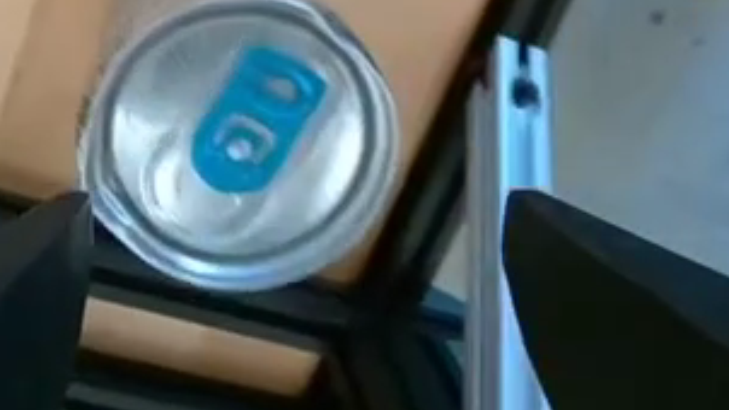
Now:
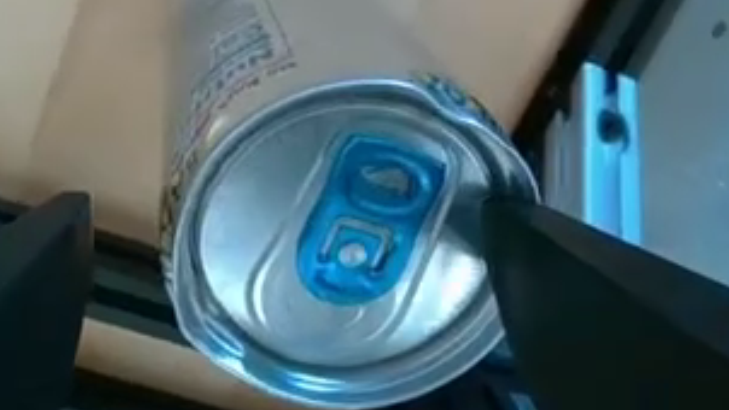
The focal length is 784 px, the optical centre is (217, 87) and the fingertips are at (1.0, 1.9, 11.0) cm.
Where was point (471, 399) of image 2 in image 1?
[408, 344]
